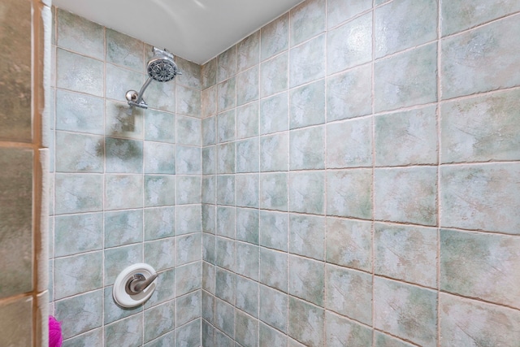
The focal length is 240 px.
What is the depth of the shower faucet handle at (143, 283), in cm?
115.4
